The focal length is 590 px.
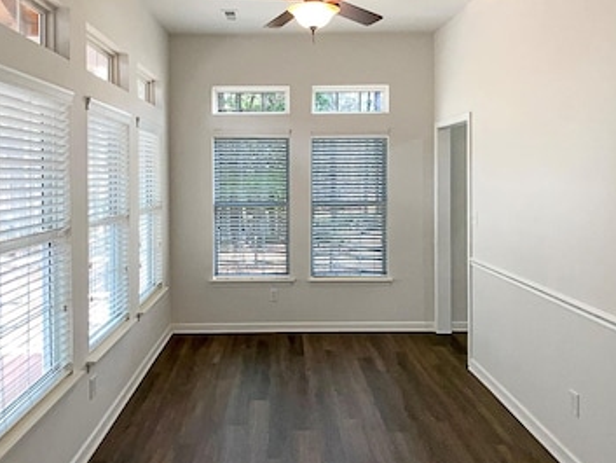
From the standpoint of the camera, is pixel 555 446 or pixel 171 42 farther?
pixel 171 42

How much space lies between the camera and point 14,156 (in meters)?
2.53

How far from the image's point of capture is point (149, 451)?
340cm

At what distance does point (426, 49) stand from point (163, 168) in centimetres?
301

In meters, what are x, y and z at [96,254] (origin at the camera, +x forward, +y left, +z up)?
(3.71, 1.34, -0.15)

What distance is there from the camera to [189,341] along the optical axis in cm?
602

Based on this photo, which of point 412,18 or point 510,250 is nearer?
point 510,250

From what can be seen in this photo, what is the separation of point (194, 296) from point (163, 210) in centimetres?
103

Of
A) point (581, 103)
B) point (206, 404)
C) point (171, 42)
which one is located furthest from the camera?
point (171, 42)

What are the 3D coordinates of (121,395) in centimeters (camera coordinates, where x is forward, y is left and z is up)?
(409, 133, -117)

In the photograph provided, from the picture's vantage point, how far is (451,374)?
4.93 metres

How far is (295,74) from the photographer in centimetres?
631

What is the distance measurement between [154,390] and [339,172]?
10.2 feet

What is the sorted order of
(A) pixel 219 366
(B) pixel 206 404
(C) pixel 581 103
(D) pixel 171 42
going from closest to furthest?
1. (C) pixel 581 103
2. (B) pixel 206 404
3. (A) pixel 219 366
4. (D) pixel 171 42

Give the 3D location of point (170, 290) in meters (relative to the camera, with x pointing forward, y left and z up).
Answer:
(6.23, 1.48, -0.64)

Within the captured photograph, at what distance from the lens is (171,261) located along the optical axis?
248 inches

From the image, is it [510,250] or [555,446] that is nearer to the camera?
[555,446]

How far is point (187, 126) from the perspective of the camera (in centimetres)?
627

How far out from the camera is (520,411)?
3.94 meters

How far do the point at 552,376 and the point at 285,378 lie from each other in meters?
2.14

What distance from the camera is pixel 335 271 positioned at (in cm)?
644

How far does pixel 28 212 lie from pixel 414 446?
2.51 m

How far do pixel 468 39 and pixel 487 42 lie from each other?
1.68 ft
